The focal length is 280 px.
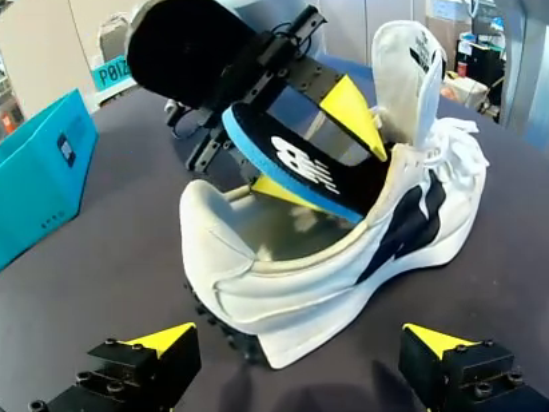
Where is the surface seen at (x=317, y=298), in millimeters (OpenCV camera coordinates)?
(22, 50, 145)

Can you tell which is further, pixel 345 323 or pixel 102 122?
pixel 102 122

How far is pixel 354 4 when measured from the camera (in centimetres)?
192.7

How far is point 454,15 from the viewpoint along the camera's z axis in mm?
1865

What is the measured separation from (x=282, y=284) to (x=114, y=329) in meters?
0.19

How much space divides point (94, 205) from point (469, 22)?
3.08m

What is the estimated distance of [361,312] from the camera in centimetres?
18.7

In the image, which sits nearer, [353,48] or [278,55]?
[278,55]

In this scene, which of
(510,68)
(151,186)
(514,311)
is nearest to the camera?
(514,311)

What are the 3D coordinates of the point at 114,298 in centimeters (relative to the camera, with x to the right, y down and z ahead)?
(-16.0, 8.7, 23.5)

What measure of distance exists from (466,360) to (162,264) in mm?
259

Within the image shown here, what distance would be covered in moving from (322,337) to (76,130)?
0.57 metres

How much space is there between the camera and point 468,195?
0.589 ft

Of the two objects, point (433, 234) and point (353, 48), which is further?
point (353, 48)

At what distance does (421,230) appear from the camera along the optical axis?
6.43 inches

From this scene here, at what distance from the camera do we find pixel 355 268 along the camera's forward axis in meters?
0.14

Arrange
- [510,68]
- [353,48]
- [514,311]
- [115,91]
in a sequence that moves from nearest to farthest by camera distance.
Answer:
[514,311], [510,68], [115,91], [353,48]

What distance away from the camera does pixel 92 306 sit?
231 mm

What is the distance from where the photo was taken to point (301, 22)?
0.15 metres

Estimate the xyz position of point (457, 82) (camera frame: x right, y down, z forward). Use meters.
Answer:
(1.454, -1.042, 1.790)

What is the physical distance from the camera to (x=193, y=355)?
107 mm

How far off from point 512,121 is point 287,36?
763mm

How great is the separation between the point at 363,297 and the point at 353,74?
20.28 inches
